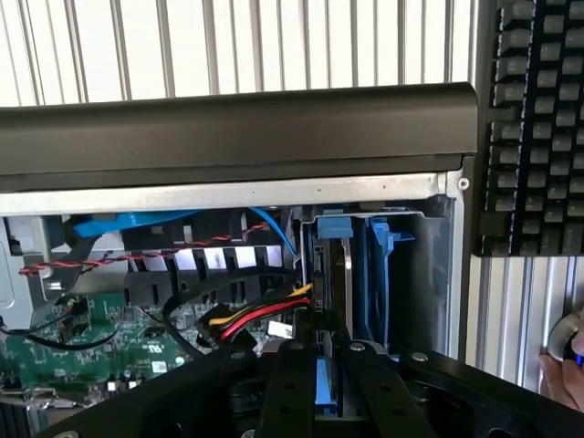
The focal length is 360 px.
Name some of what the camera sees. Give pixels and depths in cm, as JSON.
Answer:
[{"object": "keyboard", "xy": [534, 119], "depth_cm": 28.1}, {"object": "disk", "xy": [322, 274], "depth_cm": 18.2}]

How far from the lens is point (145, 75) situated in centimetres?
32.0

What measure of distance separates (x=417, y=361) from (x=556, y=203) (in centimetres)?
27.3

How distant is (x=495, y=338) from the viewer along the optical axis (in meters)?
0.354

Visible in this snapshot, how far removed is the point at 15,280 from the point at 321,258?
21.4 centimetres

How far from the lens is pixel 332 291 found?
18.4 centimetres

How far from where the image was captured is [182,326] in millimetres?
337

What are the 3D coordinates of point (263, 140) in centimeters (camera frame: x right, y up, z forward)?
(-1.2, 3.5, 15.1)

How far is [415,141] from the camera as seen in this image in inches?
5.88

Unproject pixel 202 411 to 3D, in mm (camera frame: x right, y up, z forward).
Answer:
(-23, -48, 90)

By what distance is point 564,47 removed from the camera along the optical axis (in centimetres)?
27.1

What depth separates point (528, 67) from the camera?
27.4 centimetres

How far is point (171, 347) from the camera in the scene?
1.117 ft

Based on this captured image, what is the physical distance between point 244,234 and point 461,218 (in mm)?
127

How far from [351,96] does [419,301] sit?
0.423ft

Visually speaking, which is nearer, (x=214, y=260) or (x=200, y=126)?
(x=200, y=126)

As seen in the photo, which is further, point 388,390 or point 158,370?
point 158,370

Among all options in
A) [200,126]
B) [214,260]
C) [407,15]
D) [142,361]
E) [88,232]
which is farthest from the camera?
[142,361]
